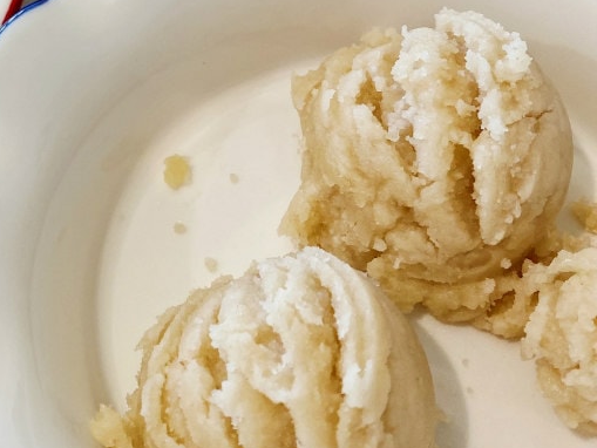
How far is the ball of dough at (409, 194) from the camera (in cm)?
23.3
